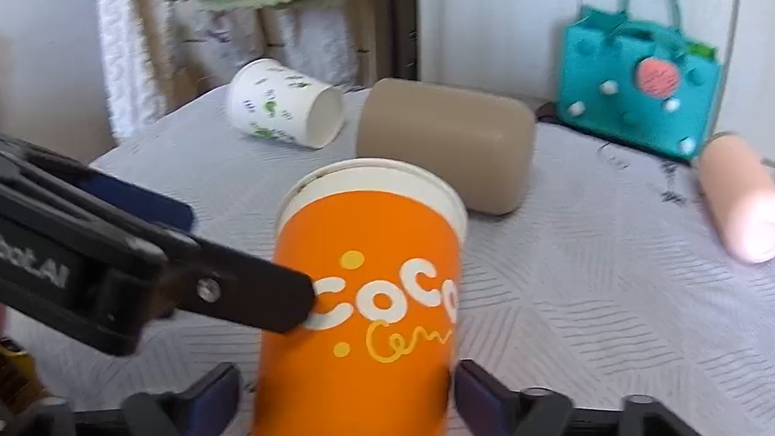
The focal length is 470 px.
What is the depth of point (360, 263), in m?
0.140
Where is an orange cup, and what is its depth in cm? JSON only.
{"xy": [361, 330], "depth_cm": 12.9}
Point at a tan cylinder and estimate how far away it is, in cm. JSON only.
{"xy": [443, 145], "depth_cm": 27.3}
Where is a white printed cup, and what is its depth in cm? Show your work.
Location: (285, 103)
Opposite edges: (270, 139), (299, 72)
Apparent size = sqrt((299 - 270)^2 + (139 - 72)^2) = 73 px
Actual size ≈ 6.0 cm
Depth = focal length * actual size / apparent size = 470 * 6.0 / 73 = 38.6 cm
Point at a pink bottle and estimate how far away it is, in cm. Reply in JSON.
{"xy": [744, 201], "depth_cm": 23.4}
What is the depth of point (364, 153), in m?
0.295
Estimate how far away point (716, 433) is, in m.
0.162
